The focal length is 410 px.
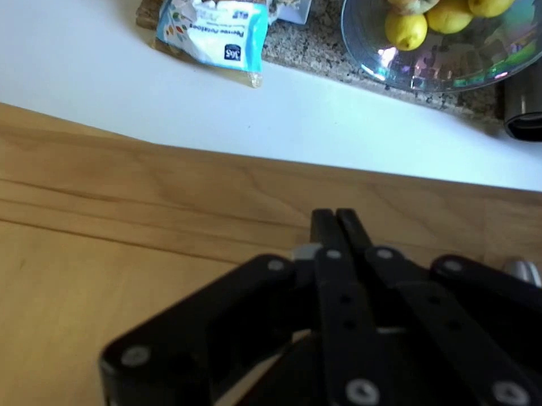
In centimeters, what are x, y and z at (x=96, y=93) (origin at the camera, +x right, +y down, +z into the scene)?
(-28.3, -17.7, 66.4)

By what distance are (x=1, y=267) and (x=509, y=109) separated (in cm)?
77.2

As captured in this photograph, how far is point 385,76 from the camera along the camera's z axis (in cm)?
69.7

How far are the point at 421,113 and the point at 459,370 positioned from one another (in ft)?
2.446

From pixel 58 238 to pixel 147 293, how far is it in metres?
0.069

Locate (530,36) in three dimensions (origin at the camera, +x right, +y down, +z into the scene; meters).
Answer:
(0.375, -0.241, 0.608)

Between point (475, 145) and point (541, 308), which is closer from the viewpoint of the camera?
point (541, 308)

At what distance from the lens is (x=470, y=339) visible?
84 mm

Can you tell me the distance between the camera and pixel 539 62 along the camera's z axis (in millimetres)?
705

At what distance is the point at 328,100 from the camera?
2.407ft

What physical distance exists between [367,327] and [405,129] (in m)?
0.702

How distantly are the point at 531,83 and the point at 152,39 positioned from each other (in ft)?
2.124

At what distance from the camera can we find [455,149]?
74.2 cm

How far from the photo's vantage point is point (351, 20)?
635 millimetres

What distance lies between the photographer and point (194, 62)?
0.715 meters

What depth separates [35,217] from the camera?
258 mm

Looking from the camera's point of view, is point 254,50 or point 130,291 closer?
point 130,291

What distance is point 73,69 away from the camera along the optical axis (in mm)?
673

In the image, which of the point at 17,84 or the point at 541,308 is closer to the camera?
the point at 541,308

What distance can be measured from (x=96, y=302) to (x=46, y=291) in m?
0.032

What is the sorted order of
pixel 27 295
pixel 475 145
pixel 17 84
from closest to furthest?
pixel 27 295
pixel 17 84
pixel 475 145

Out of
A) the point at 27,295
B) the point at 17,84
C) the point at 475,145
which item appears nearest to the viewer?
the point at 27,295

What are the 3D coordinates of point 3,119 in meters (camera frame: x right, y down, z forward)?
(-0.182, -0.057, 0.277)
